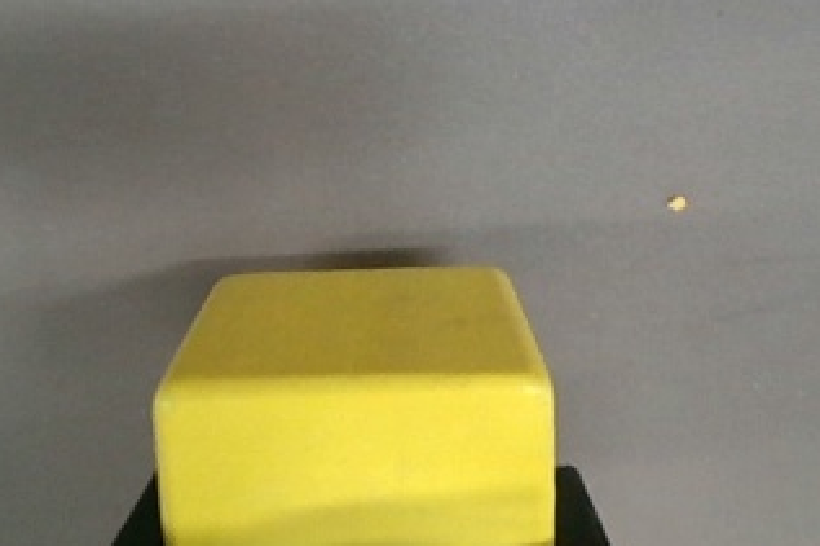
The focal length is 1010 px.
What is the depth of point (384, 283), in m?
0.169
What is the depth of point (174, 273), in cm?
18.7
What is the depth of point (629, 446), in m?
0.211
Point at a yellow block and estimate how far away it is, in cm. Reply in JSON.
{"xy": [358, 423], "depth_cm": 12.4}
